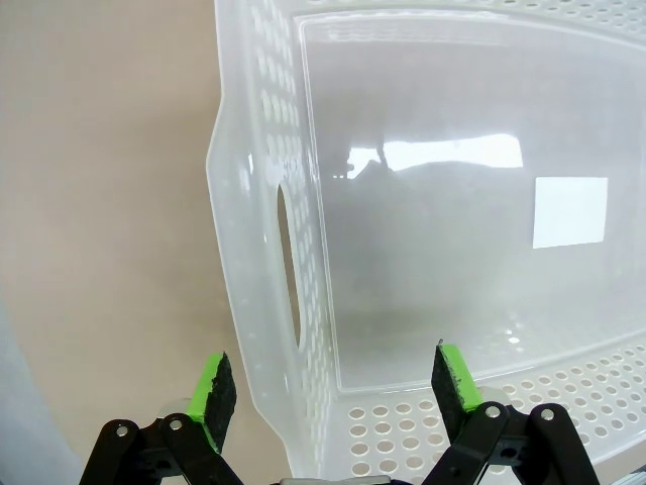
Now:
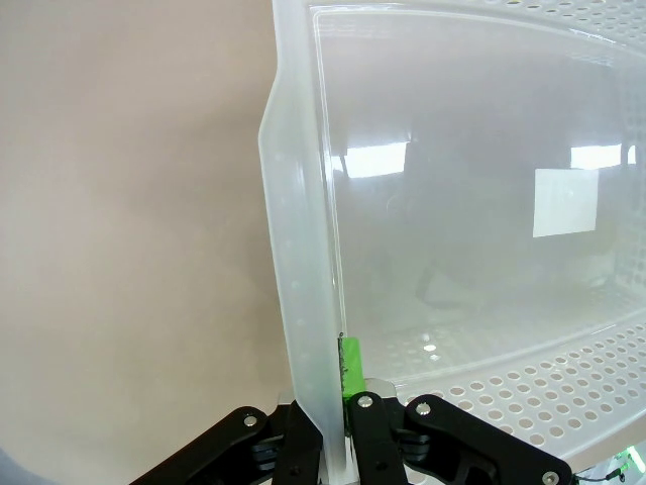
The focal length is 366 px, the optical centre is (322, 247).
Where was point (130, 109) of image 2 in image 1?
[532, 135]
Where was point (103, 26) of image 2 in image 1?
[489, 23]
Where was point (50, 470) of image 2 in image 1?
out of view
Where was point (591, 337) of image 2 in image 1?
out of view
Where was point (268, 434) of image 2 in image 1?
on the gripper
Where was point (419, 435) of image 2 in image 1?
on the gripper
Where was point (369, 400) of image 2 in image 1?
on the gripper
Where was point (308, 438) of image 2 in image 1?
on the gripper
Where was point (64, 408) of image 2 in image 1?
out of view
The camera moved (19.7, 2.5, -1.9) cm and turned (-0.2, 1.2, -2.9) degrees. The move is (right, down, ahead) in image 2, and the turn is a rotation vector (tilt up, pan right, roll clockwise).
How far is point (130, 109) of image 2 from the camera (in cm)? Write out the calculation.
In image 1: (532, 135)
Lens distortion: too large to triangulate
Depth by eye: about 16.4 cm
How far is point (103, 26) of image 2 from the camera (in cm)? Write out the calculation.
In image 1: (489, 23)
Lens distortion: too large to triangulate
Depth by eye: about 14.9 cm
